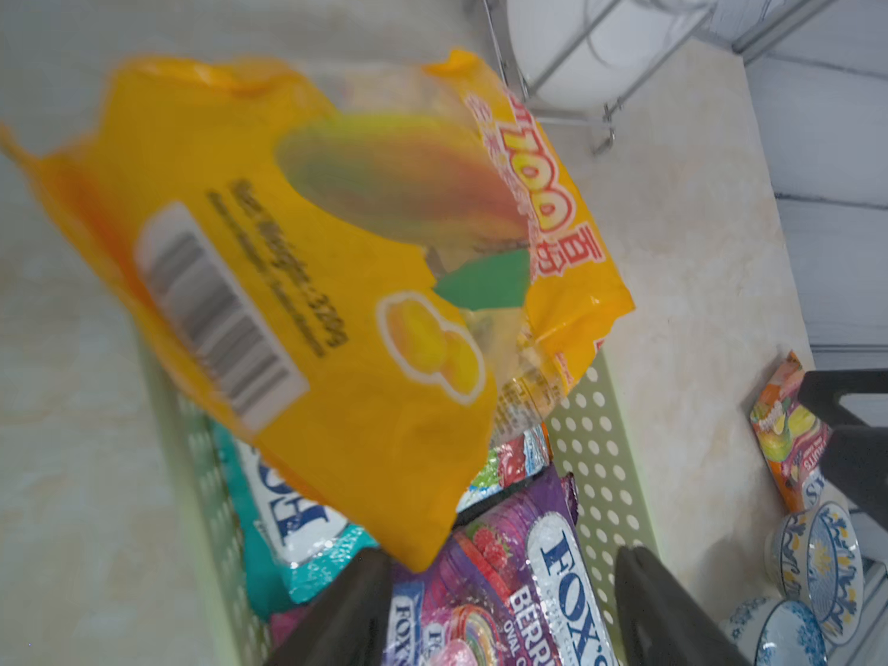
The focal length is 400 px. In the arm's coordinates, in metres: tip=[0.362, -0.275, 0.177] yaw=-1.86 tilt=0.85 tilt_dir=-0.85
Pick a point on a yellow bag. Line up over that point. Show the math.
Yellow bag: pixel (337, 234)
Where the gripper would land: (346, 480)
Error right in the image ≈ -0.039 m
Error up in the image ≈ 0.072 m
Image right, in the arm's axes = (cos(yaw), sin(yaw)) = (cos(-1.86), sin(-1.86)) = (-0.285, -0.958)
Image up, in the arm's axes = (-sin(yaw), cos(yaw)) = (0.958, -0.285)
Move = error right × image right + error up × image up = -0.039 × (-0.285, -0.958) + 0.072 × (0.958, -0.285) = (0.080, 0.017) m
New position = tip + move = (0.362, -0.275) + (0.080, 0.017) = (0.442, -0.258) m
Distance to move = √(0.080² + 0.017²) = 0.082 m
Lined up before moving (within 0.02 m)? 0.082 ≥ 0.02, so no
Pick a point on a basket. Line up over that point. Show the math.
Basket: pixel (586, 427)
Where the gripper would land: (346, 480)
Error right in the image ≈ 0.122 m
Error up in the image ≈ 0.028 m
Image right, in the arm's axes = (cos(yaw), sin(yaw)) = (cos(-1.86), sin(-1.86)) = (-0.285, -0.958)
Image up, in the arm's axes = (-sin(yaw), cos(yaw)) = (0.958, -0.285)
Move = error right × image right + error up × image up = 0.122 × (-0.285, -0.958) + 0.028 × (0.958, -0.285) = (-0.008, -0.125) m
New position = tip + move = (0.362, -0.275) + (-0.008, -0.125) = (0.354, -0.400) m
Distance to move = √((-0.008)² + (-0.125)²) = 0.125 m
Lined up before moving (within 0.02 m)? 0.125 ≥ 0.02, so no
